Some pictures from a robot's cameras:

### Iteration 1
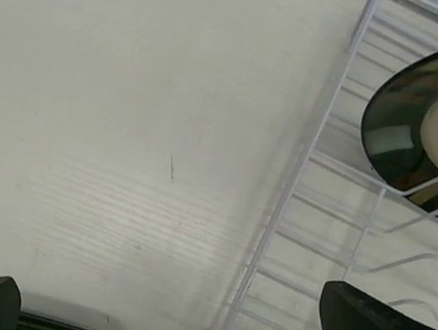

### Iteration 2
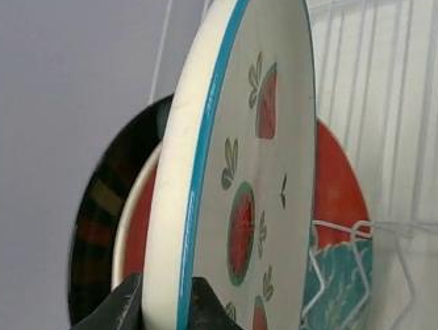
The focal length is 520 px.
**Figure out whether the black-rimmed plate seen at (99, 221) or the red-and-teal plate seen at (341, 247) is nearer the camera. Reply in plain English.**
Of the black-rimmed plate seen at (99, 221) and the red-and-teal plate seen at (341, 247), the one nearer the lens is the black-rimmed plate.

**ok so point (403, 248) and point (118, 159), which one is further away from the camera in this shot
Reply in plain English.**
Of point (403, 248) and point (118, 159), the more distant from the viewpoint is point (403, 248).

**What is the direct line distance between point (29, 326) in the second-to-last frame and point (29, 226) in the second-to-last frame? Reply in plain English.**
The distance of point (29, 326) in the second-to-last frame from point (29, 226) in the second-to-last frame is about 7.0cm.

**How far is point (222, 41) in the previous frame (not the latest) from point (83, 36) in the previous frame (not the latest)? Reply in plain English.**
Point (222, 41) in the previous frame (not the latest) and point (83, 36) in the previous frame (not the latest) sit about 10.1cm from each other.

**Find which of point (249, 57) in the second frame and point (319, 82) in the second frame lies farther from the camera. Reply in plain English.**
Out of point (249, 57) in the second frame and point (319, 82) in the second frame, the one further from the camera is point (319, 82) in the second frame.

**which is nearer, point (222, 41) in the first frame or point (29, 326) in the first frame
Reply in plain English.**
Between point (29, 326) in the first frame and point (222, 41) in the first frame, the nearer to the camera turns out to be point (29, 326) in the first frame.

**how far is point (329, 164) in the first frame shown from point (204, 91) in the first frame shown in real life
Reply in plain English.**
Straight-line distance, point (204, 91) in the first frame shown to point (329, 164) in the first frame shown: 10.5cm.

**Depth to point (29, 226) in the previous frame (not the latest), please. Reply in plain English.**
From where the picture was taken, point (29, 226) in the previous frame (not the latest) is about 34.7cm away.

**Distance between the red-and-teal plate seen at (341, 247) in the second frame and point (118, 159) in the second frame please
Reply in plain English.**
Taking depth into account, the red-and-teal plate seen at (341, 247) in the second frame and point (118, 159) in the second frame are 16.9cm apart.

